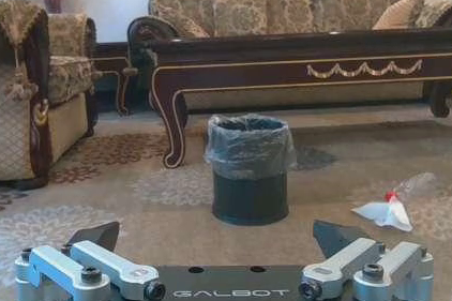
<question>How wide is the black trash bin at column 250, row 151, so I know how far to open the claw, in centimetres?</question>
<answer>About 20.4 centimetres.</answer>
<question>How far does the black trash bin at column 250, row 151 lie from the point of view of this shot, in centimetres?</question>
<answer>About 112.3 centimetres.</answer>
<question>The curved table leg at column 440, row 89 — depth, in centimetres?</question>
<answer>About 235.5 centimetres.</answer>
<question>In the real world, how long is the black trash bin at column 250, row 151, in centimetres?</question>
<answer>About 32.5 centimetres.</answer>
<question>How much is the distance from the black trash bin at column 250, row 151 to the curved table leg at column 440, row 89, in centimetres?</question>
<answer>About 176.8 centimetres.</answer>
